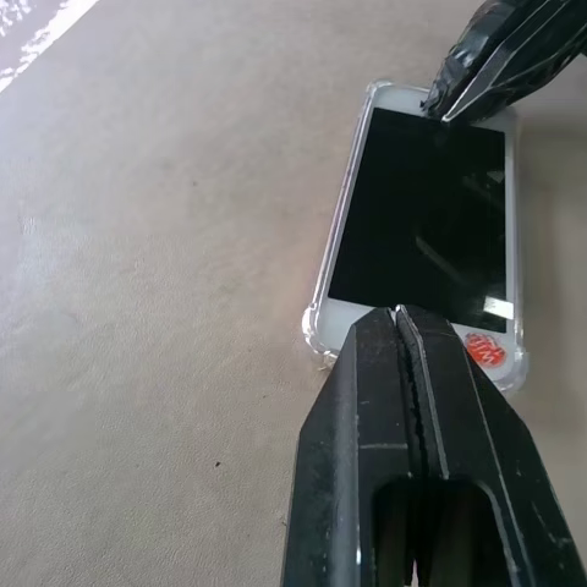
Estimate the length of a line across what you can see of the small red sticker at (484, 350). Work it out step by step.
Actual size ≈ 1.2 cm
Opposite edges: (468, 334), (500, 365)
Size in pixels = sqrt((500 - 468)^2 + (365 - 334)^2) = 45 px
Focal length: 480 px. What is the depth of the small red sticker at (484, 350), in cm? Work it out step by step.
Distance from the camera = focal length * actual size / size in pixels = 480 * 1.2 / 45 = 12.8 cm
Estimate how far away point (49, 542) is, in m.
0.105
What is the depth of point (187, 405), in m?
0.123
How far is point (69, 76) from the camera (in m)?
0.195
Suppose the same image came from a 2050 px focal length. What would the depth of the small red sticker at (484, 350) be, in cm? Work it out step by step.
Distance from the camera = focal length * actual size / size in pixels = 2050 * 1.2 / 45 = 54.7 cm
